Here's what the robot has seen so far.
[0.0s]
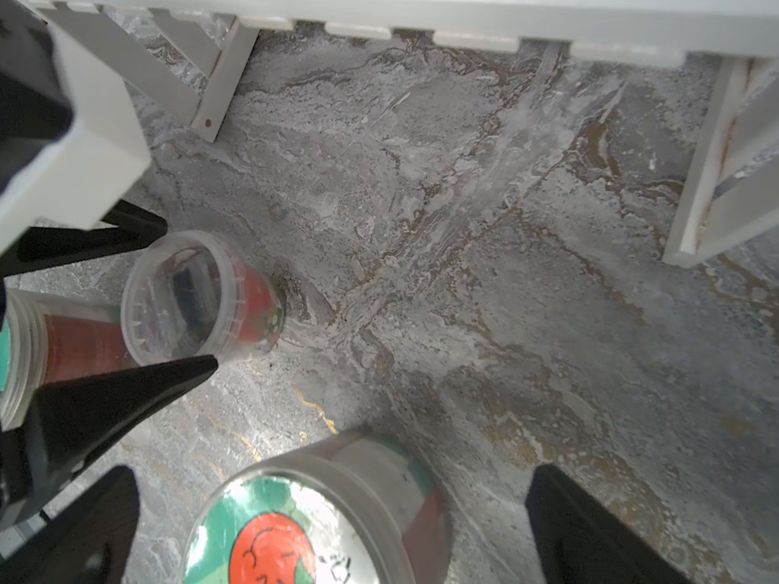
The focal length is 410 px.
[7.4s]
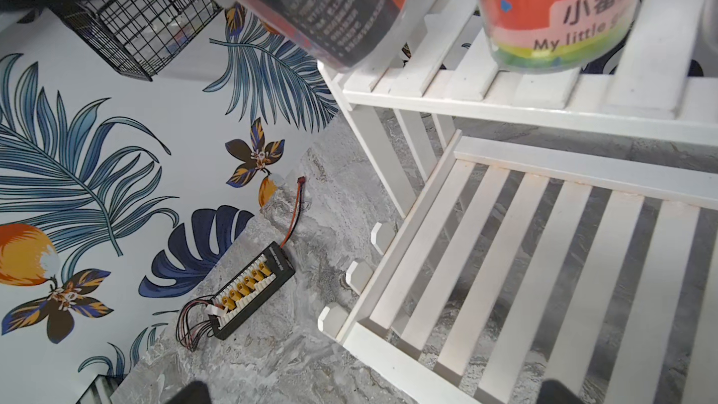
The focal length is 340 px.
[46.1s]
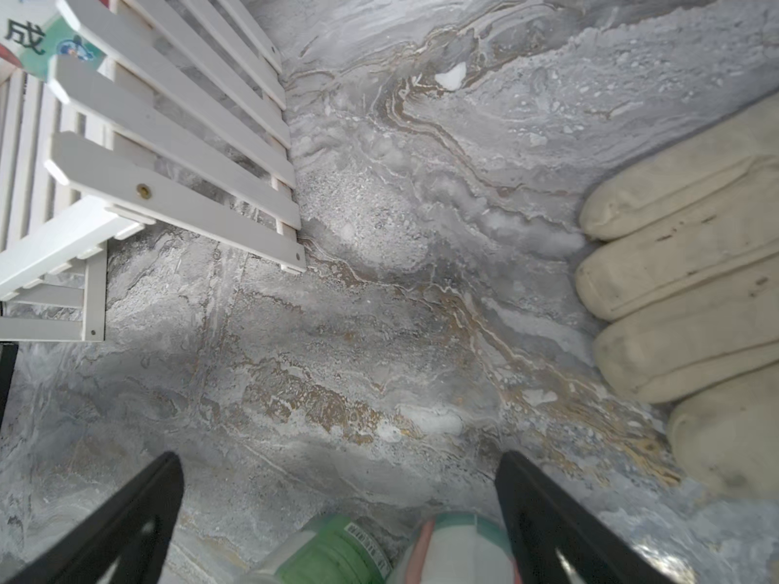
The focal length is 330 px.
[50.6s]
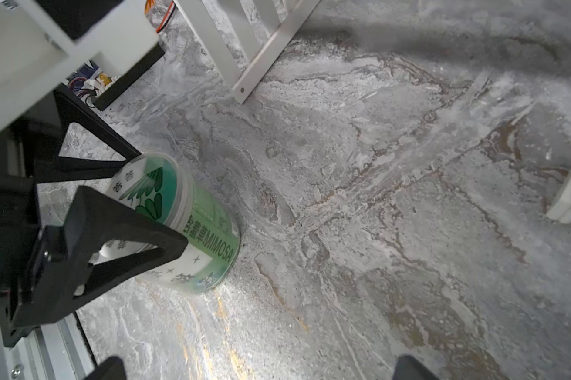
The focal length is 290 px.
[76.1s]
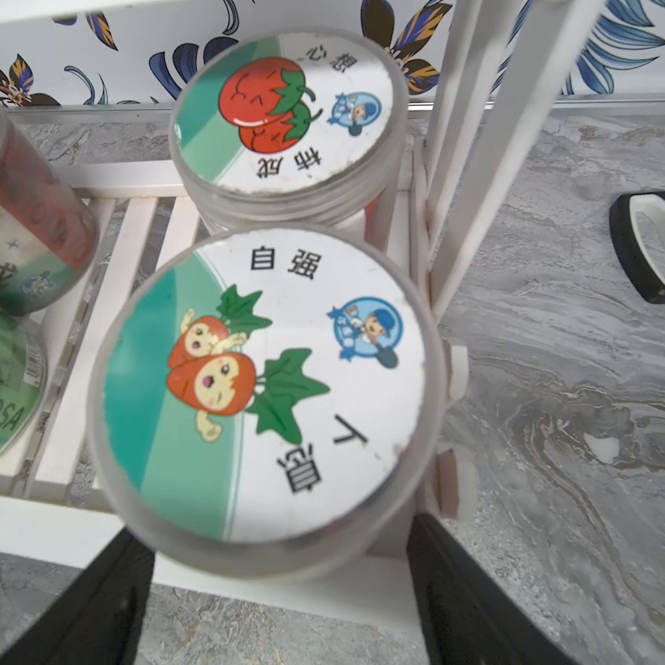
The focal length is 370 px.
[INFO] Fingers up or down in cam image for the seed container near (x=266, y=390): up
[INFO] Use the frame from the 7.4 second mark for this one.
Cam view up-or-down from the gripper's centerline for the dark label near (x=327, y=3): up
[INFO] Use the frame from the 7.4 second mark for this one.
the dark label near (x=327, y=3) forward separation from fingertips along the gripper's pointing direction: 0.086 metres
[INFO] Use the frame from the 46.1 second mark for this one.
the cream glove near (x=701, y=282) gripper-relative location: right: 0.167 metres; up: 0.020 metres; forward: 0.077 metres
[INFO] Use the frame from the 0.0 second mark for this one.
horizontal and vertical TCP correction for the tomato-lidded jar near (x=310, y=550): left: 0.009 metres; down: 0.047 metres
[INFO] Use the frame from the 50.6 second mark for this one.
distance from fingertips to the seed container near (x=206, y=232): 0.136 metres
